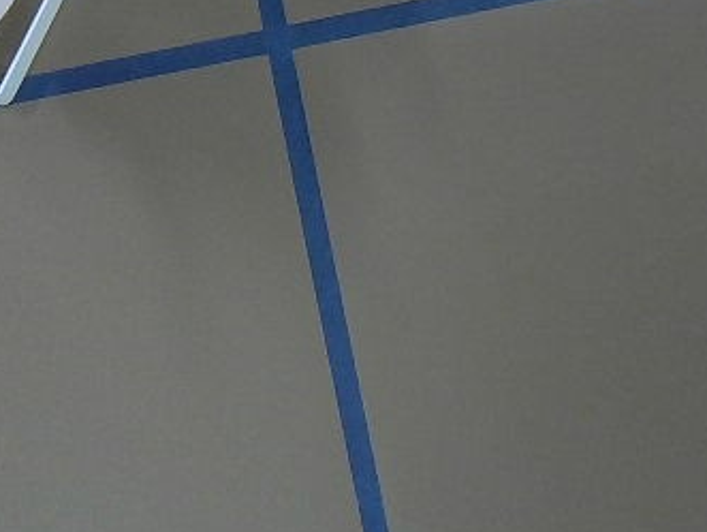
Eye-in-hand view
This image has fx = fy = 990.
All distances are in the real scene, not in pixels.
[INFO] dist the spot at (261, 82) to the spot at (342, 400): 13.2 cm
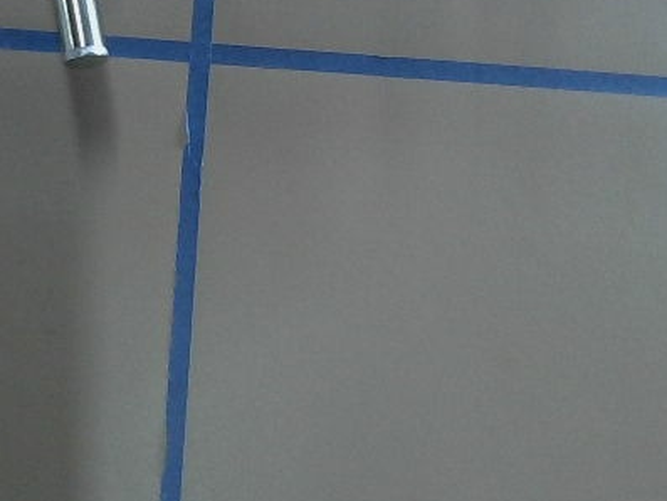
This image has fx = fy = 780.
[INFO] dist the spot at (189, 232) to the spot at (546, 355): 18.7 cm
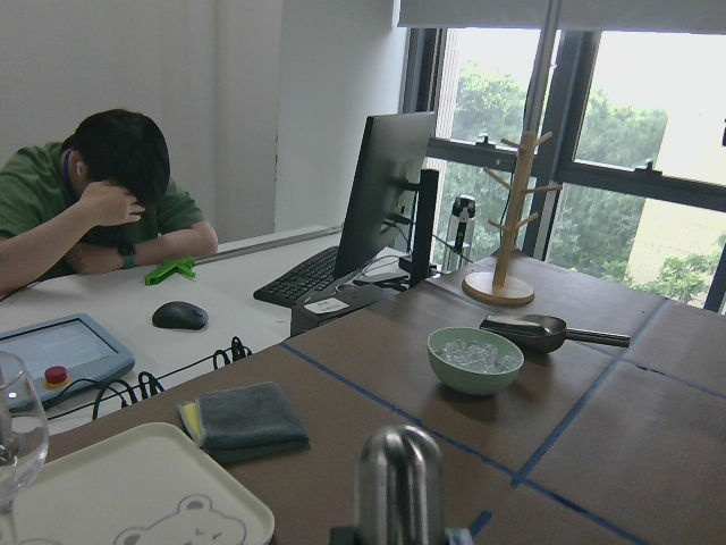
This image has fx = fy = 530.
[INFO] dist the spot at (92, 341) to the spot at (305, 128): 176.3 cm
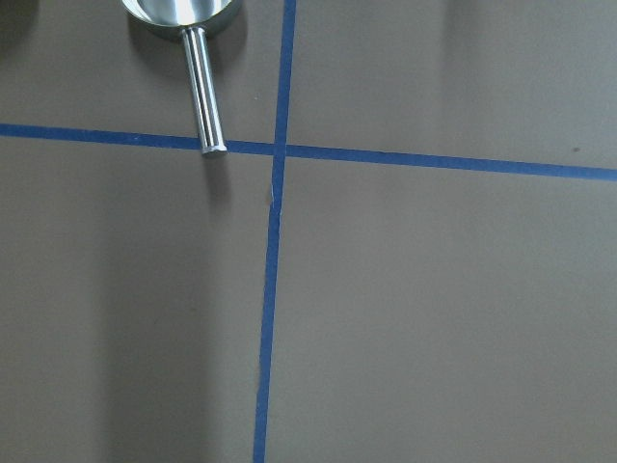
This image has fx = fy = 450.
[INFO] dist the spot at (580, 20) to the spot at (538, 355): 29.5 cm
